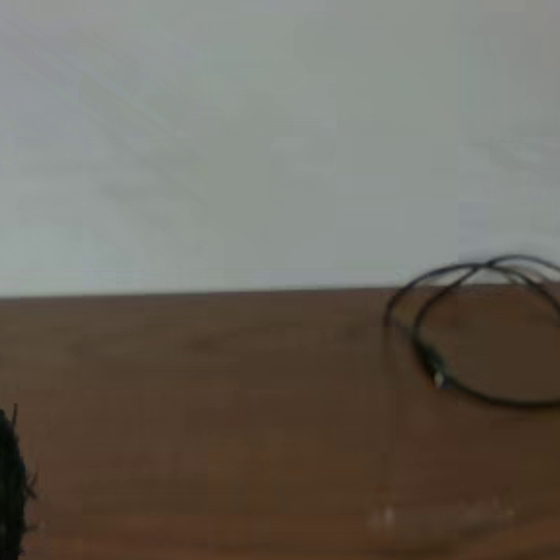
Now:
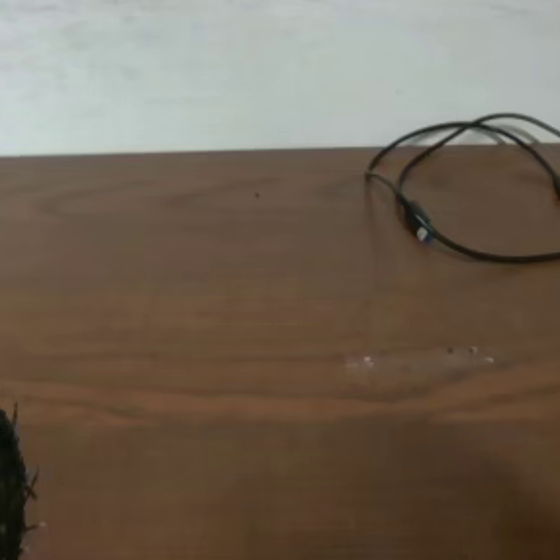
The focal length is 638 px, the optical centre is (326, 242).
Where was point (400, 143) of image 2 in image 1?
[417, 283]
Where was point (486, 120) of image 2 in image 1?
[498, 261]
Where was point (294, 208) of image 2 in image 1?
[315, 350]
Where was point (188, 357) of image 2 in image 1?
[214, 509]
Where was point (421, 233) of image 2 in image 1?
[438, 378]
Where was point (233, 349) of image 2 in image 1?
[258, 501]
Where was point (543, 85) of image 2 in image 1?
[550, 227]
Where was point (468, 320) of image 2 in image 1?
[487, 470]
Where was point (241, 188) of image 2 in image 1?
[265, 330]
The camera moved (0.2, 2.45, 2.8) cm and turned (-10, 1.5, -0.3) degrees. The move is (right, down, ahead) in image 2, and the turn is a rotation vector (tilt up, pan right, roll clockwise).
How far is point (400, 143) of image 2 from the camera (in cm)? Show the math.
Same point in image 1: (417, 283)
Lens distortion: small
Without the rotation = (417, 283) rotated by (10, -1.5, 0.3) degrees = (400, 172)
Shift in y = 172 - 143 = 29 px
Pixels from centre = 172 - 242 = -70 px
Depth = (focal length * move down - pixels from centre * move ahead) / shift = (638 * 2.45 - (-70) * 2.8) / 29 = (1563.1 - (-196)) / 29 = 1759.1 / 29 = 60.7 cm
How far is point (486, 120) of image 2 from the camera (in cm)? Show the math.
Same point in image 1: (498, 261)
Lens distortion: small
Without the rotation = (498, 261) rotated by (10, -1.5, 0.3) degrees = (482, 150)
Shift in y = 150 - 120 = 30 px
Pixels from centre = 150 - 242 = -92 px
Depth = (focal length * move down - pixels from centre * move ahead) / shift = (638 * 2.45 - (-92) * 2.8) / 30 = (1563.1 - (-257.6)) / 30 = 1820.7 / 30 = 60.7 cm
